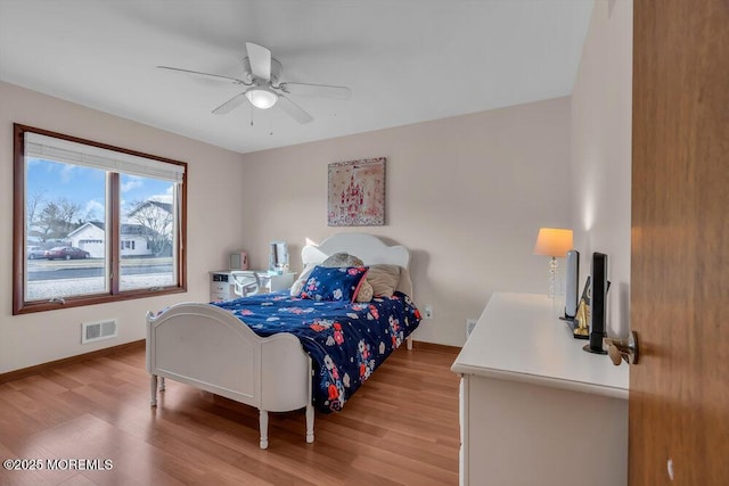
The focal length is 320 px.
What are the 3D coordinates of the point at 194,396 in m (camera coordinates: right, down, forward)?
(-1.27, 1.15, 2.39)

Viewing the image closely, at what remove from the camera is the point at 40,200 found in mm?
2865

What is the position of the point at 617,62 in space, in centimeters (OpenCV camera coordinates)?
(101, -72, 127)

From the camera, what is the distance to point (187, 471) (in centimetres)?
163

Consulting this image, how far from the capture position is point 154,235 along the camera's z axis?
3.74 m

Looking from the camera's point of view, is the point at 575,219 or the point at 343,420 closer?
the point at 343,420

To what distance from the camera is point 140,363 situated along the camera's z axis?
119 inches

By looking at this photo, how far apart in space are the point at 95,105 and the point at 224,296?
94.9 inches

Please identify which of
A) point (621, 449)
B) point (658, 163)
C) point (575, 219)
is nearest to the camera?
point (658, 163)

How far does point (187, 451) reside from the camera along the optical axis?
70.2 inches

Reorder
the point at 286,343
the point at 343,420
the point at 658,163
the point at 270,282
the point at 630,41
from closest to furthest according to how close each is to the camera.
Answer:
the point at 658,163 → the point at 630,41 → the point at 286,343 → the point at 343,420 → the point at 270,282

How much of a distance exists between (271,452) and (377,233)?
7.85 ft

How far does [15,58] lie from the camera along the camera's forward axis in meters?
2.25

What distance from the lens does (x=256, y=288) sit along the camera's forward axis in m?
3.99

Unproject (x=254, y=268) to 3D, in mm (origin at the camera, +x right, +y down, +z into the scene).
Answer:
(-1580, 360, 4602)

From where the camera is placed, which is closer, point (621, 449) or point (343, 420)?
point (621, 449)

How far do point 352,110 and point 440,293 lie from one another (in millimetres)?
2054

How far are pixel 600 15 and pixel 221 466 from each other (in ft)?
9.82

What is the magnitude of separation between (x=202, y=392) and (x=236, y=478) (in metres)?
1.07

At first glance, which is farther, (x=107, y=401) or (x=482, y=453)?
(x=107, y=401)

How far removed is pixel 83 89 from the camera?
8.84 feet

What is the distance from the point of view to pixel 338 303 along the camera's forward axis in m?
2.80

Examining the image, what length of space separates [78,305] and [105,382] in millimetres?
913
